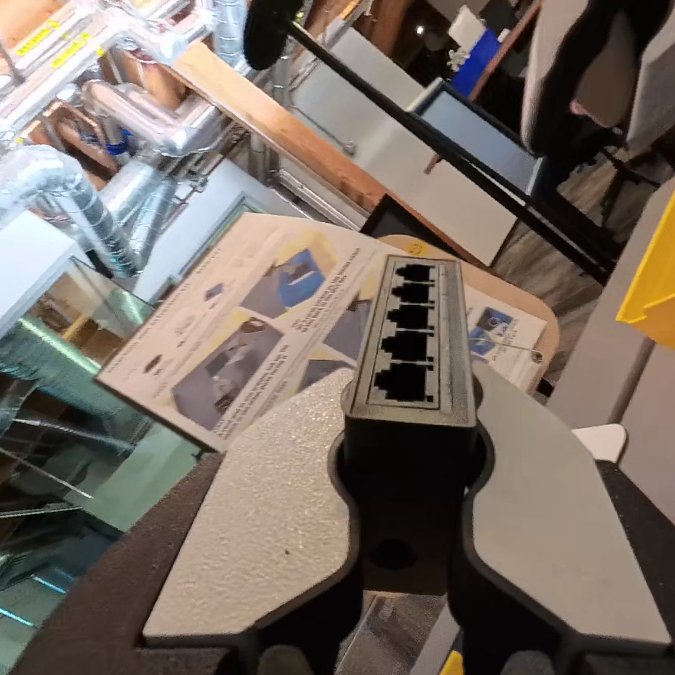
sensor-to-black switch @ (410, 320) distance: 12.1cm
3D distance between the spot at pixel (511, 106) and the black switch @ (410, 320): 290.3cm
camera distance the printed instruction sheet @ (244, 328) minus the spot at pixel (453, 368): 44.2cm
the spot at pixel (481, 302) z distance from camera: 49.8cm
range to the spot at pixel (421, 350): 10.8cm
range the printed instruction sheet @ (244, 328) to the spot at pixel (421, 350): 44.4cm
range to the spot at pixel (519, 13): 278.3cm
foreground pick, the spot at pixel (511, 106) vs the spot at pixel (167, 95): The spot at pixel (511, 106)
